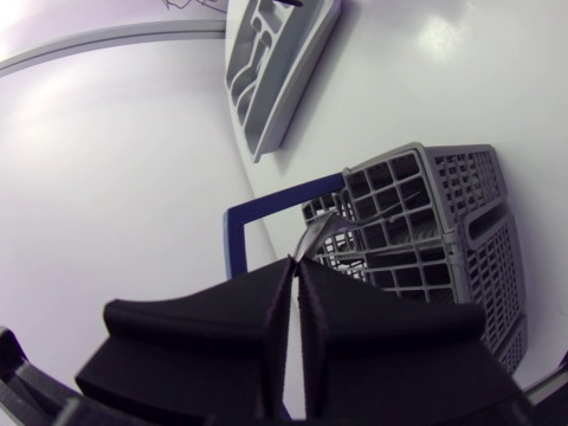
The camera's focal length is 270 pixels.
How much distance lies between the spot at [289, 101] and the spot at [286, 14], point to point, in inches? 5.8 in
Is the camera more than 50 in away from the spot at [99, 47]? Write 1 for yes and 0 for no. 0
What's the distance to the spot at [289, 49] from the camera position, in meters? 0.391 m
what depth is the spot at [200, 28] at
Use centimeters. 73.3 cm
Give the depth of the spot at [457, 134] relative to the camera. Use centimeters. 20.2 cm
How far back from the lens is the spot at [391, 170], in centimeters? 14.1 cm
